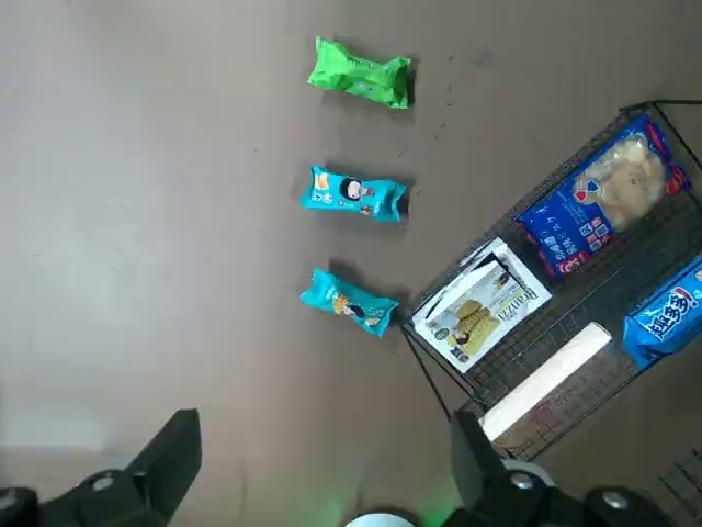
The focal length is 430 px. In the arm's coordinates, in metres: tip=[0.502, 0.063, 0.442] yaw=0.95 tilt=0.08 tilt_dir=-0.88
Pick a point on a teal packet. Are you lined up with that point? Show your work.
Teal packet: pixel (332, 295)
Where the gripper would land: (353, 244)
Offset right in the image ≈ -0.026 m
Offset up in the image ≈ -0.059 m
Image right, in the arm's axes = (cos(yaw), sin(yaw)) = (cos(0.95), sin(0.95)) = (0.582, 0.813)
Image up, in the arm's axes = (-sin(yaw), cos(yaw)) = (-0.813, 0.582)
Move = offset right × image right + offset up × image up = -0.026 × (0.582, 0.813) + (-0.059) × (-0.813, 0.582) = (0.033, -0.055) m
Goal = tip + move = (0.502, 0.063) + (0.033, -0.055) = (0.535, 0.008) m
Distance to move = √(0.033² + (-0.055)²) = 0.064 m
Lined up (within 0.02 m)? 0.064 ≥ 0.02, so no
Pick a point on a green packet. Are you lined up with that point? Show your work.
Green packet: pixel (381, 82)
Where the gripper would land: (353, 244)
Offset right in the image ≈ 0.035 m
Offset up in the image ≈ 0.201 m
Image right, in the arm's axes = (cos(yaw), sin(yaw)) = (cos(0.95), sin(0.95)) = (0.582, 0.813)
Image up, in the arm's axes = (-sin(yaw), cos(yaw)) = (-0.813, 0.582)
Move = offset right × image right + offset up × image up = 0.035 × (0.582, 0.813) + 0.201 × (-0.813, 0.582) = (-0.143, 0.145) m
Goal = tip + move = (0.502, 0.063) + (-0.143, 0.145) = (0.359, 0.208) m
Distance to move = √((-0.143)² + 0.145²) = 0.204 m
Lined up (within 0.02 m)? 0.204 ≥ 0.02, so no
